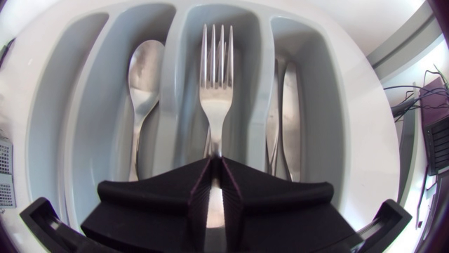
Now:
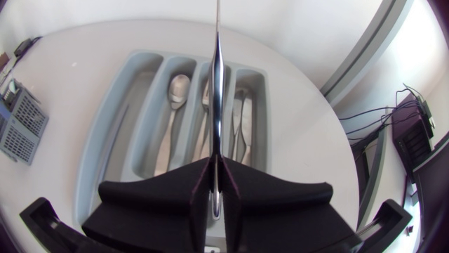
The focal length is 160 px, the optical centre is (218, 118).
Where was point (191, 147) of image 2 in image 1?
hidden
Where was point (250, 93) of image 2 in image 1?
[290, 65]
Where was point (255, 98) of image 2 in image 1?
[300, 73]
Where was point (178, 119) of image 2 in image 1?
[151, 139]
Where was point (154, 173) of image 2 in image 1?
hidden
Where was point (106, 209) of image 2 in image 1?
on the gripper
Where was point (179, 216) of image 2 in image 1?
on the gripper
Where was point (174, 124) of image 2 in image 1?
[144, 150]
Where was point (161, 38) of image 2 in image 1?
out of view
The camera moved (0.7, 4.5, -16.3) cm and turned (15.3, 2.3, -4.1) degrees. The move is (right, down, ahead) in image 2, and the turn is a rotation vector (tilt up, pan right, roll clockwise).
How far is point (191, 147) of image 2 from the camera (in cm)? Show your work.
Match in image 1: hidden, so can't triangulate
Depth ≈ 25.5 cm
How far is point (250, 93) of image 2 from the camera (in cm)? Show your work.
Match in image 1: (290, 65)
Lens distortion: too large to triangulate
Depth ≈ 32.9 cm
